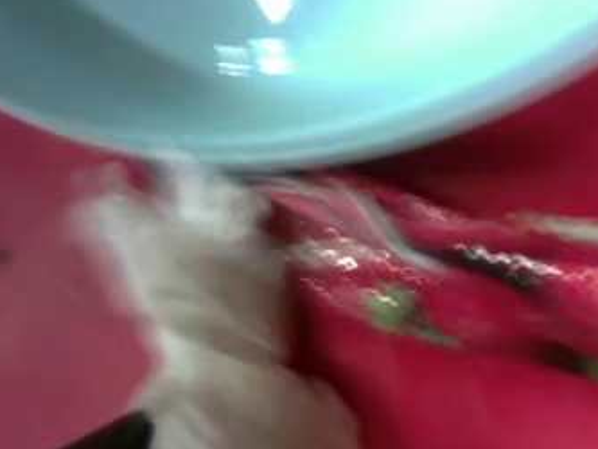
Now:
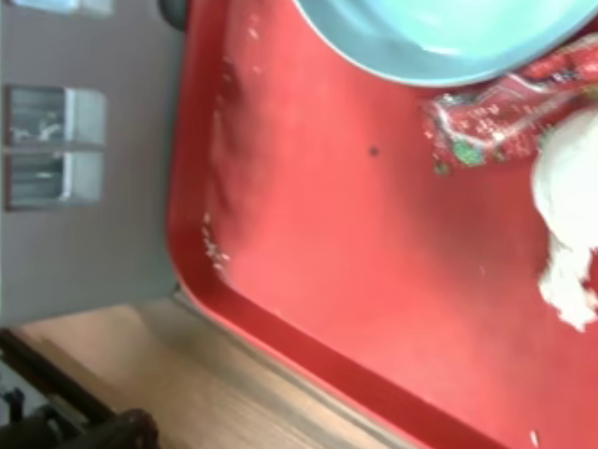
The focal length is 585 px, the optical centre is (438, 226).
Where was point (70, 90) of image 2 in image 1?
out of view
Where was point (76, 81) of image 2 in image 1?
out of view
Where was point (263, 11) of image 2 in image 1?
out of view
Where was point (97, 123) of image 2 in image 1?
out of view
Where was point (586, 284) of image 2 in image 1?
out of view
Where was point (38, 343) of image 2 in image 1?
out of view
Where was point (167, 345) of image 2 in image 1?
out of view
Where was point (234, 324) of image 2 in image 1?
out of view
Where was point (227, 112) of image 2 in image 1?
out of view
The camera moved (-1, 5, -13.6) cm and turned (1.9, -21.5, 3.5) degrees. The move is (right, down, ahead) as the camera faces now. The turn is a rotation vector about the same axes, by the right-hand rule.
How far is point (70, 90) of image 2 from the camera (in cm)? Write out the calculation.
In image 1: out of view, so can't triangulate
Depth by eye ≈ 28.0 cm
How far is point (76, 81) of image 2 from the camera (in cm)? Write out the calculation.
In image 1: out of view, so can't triangulate
Depth by eye ≈ 27.9 cm
